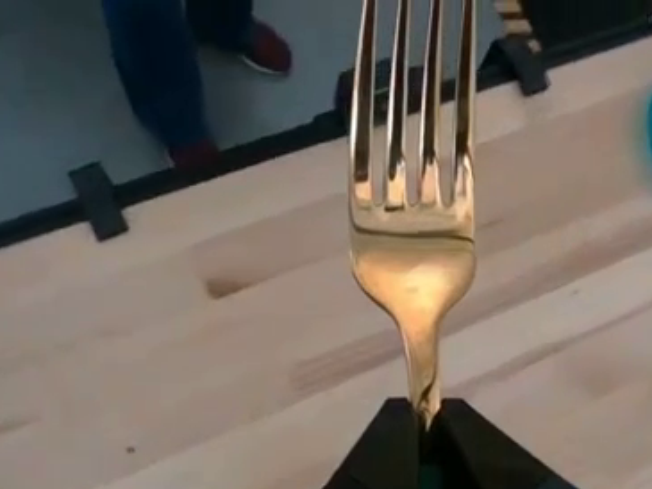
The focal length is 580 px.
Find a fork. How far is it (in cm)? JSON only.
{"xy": [409, 232], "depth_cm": 11.0}
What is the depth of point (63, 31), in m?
1.337
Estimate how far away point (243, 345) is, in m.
0.426
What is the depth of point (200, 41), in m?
1.381
